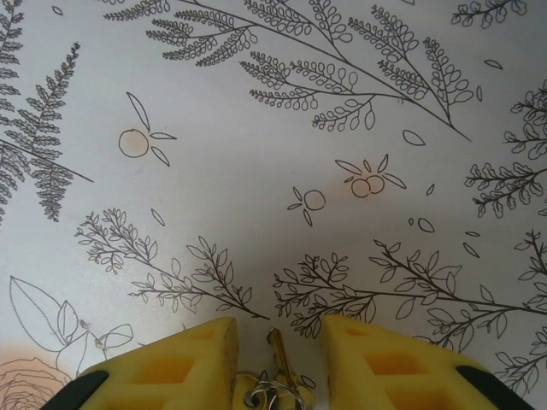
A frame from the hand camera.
Tell me how far into the scene the spot at (525, 80) sits, measured from the camera. No need to be exact.

It's 85mm away.

What distance is the key seen at (277, 345) from the camera at? No need to be exact.

Its depth is about 94mm.

Estimate depth: the spot at (512, 178). No need to be exact.

The spot at (512, 178) sits about 87mm away.

how far away is the spot at (101, 284) from the camera in this shot
No need to be exact.

Close to 96mm.

Judge whether the spot at (164, 125) lies more than 40mm away from the camera.

yes

